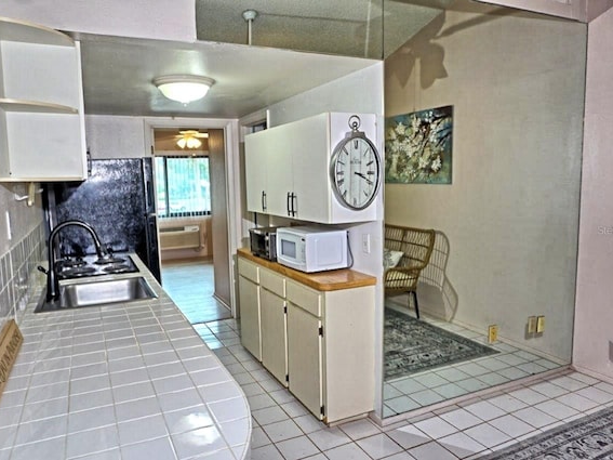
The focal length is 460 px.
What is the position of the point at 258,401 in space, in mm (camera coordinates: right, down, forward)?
(-317, 1138, 3048)

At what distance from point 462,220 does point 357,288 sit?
1.80 m

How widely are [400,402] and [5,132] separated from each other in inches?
99.9

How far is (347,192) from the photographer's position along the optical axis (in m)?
2.65

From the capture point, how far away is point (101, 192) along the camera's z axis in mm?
3853

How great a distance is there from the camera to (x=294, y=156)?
2.95 m

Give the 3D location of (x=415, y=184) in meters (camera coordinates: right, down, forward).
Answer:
(0.96, -0.40, 4.03)

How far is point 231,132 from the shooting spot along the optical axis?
4.77 m

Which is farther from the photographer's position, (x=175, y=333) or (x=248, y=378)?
(x=248, y=378)

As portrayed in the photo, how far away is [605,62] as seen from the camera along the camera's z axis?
3.06 m

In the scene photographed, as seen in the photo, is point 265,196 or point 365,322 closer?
point 365,322

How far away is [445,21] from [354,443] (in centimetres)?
312

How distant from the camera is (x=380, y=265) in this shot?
107 inches

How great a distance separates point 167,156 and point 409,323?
235 inches

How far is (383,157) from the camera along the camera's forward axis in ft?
8.93

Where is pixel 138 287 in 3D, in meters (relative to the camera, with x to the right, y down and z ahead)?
(-0.99, 0.34, 2.71)

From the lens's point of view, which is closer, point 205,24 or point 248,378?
point 205,24

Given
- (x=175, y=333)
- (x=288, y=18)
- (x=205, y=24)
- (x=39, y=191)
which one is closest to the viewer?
(x=175, y=333)

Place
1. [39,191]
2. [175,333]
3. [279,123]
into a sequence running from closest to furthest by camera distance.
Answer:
1. [175,333]
2. [39,191]
3. [279,123]

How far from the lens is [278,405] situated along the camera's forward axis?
118 inches

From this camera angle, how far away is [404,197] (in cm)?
382

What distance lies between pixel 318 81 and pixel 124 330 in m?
2.02

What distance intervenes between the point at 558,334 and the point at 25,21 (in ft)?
12.4
